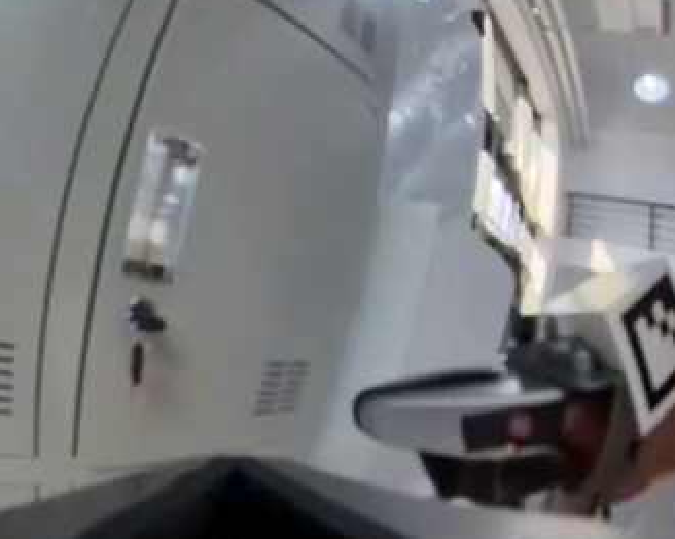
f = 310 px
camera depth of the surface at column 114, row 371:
184 mm
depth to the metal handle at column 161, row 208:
202 mm
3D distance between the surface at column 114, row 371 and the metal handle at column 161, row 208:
132 mm
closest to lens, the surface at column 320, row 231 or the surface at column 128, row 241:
the surface at column 128, row 241
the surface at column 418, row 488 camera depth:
598 mm
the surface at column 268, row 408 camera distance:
314 mm
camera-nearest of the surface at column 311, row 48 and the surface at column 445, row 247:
the surface at column 311, row 48
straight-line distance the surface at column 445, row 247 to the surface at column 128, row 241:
391 mm
